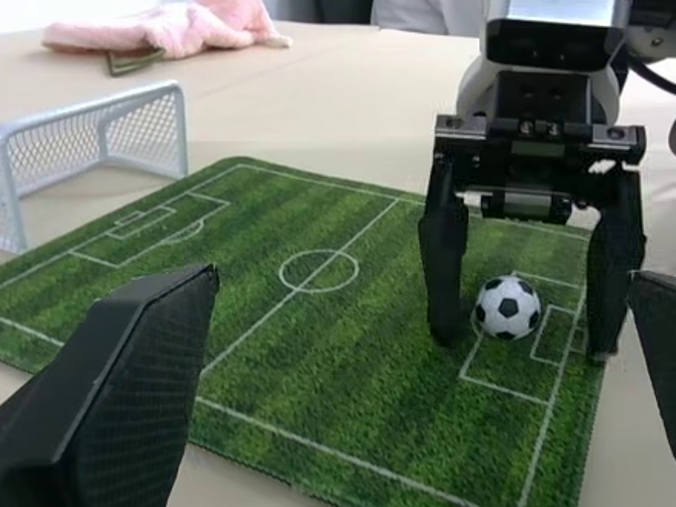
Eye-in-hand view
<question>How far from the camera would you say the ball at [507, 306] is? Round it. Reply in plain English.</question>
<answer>That's 21 centimeters.</answer>
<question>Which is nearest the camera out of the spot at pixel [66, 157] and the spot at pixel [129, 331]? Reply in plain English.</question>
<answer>The spot at pixel [129, 331], I think.</answer>
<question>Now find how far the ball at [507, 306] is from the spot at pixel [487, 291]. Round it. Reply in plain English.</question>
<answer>Around 1 centimeter.</answer>
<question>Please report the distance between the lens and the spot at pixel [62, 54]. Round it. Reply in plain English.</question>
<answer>68 centimeters from the camera.</answer>
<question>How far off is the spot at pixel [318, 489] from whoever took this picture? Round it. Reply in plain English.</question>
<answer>That's 15 centimeters.</answer>
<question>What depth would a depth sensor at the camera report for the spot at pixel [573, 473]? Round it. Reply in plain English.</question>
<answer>16 centimeters from the camera.</answer>
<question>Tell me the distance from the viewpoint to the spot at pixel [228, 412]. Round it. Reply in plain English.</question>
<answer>I'd say 18 centimeters.</answer>
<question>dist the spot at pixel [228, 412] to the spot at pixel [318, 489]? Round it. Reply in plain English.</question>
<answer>Estimated: 4 centimeters.</answer>
